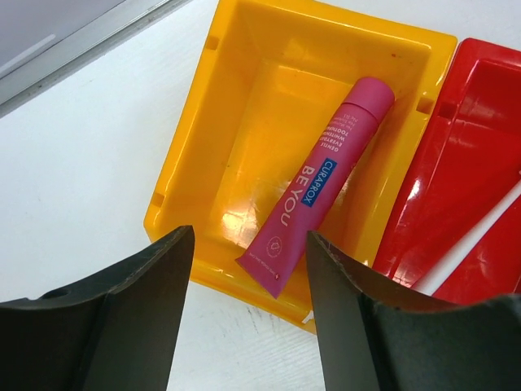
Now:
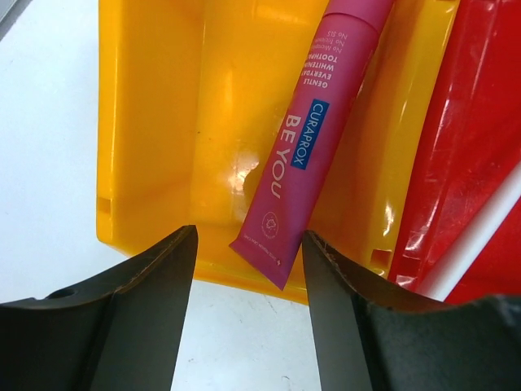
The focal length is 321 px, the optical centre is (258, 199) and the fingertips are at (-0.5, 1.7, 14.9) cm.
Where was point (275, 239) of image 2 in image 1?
[277, 258]
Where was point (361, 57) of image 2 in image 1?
[364, 136]
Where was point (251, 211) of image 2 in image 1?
[259, 234]
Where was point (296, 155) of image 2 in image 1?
[306, 195]
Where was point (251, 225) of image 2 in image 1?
[257, 245]
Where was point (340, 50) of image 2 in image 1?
[351, 128]
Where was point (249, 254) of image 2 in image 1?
[251, 268]
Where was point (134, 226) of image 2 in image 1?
[169, 223]
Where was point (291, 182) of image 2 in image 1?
[299, 215]
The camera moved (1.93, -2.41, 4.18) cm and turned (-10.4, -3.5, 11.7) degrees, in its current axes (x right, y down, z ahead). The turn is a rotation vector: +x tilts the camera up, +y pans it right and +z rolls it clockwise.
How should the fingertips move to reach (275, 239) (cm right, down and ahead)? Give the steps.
In image 1: (277, 258)
Lens distortion: small
Without the rotation = (277, 258) rotated by (10.4, 3.5, -11.7) degrees = (302, 193)
Parallax in y = 193 - 239 = -46 px
Pixels from centre = 193 - 199 = -6 px
Depth = (focal length * move down - pixels from centre * move ahead) / parallax = (321 * (-2.41) - (-6) * 4.18) / (-46) = (-773.61 - (-25.08)) / (-46) = -748.53 / (-46) = 16.3 cm
Right of the camera = (x - centre x) * depth / focal length = (275 - 258) * 16.3 / 321 = 0.9 cm
Down from the camera = (y - centre y) * depth / focal length = (239 - 199) * 16.3 / 321 = 2.0 cm
Offset = (right, down, depth) - fingertips = (0.9, 2.0, 16.3) - (-0.5, 1.7, 14.9) = (1.4, 0.3, 1.4) cm
Between the fingers? maybe
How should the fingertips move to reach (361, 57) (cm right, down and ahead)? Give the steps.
In image 1: (364, 136)
Lens distortion: small, but the parallax is too slight for a reliable depth
Estimated depth ≈ 14.3 cm
Right of the camera = (x - centre x) * depth / focal length = (361 - 258) * 14.3 / 321 = 4.6 cm
Down from the camera = (y - centre y) * depth / focal length = (57 - 199) * 14.3 / 321 = -6.3 cm
Offset = (right, down, depth) - fingertips = (4.6, -6.3, 14.3) - (-0.5, 1.7, 14.9) = (5.1, -8.0, -0.6) cm
Between the fingers? no
